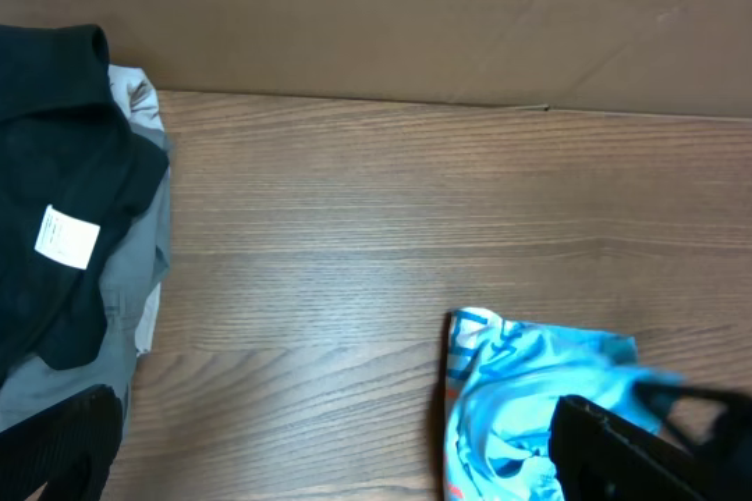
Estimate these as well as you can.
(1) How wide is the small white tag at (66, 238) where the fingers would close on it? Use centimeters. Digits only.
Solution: 3
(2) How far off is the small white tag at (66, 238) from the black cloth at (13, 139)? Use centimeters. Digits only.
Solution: 7
